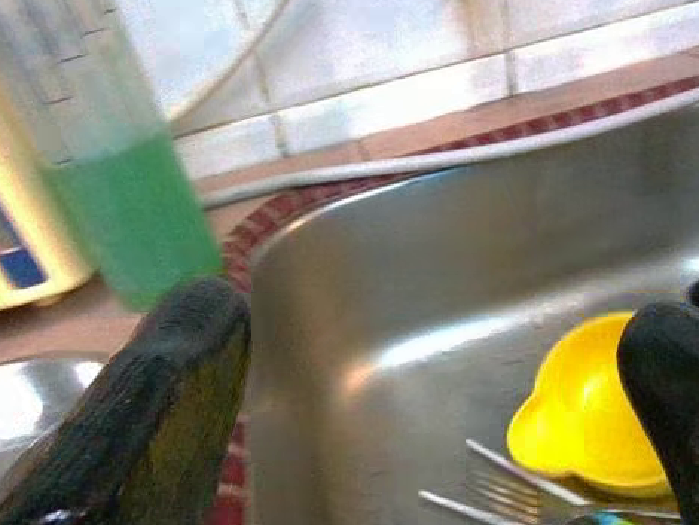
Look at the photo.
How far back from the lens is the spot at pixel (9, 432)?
9.2 inches.
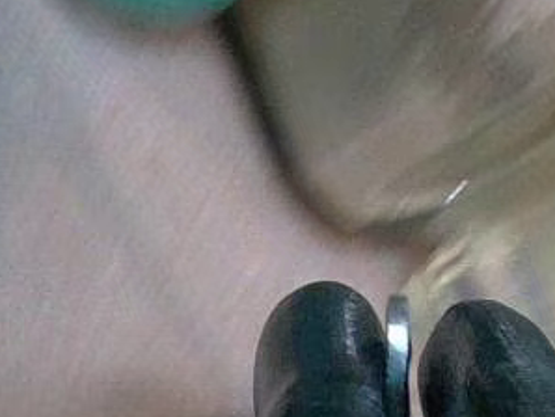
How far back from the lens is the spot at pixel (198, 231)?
7.5 inches.
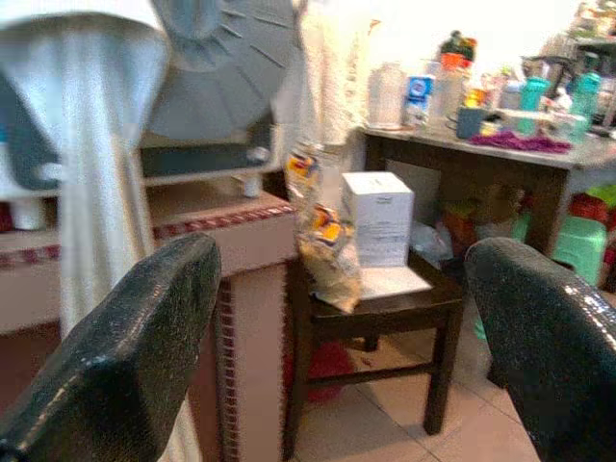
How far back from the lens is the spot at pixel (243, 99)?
16.4 inches.
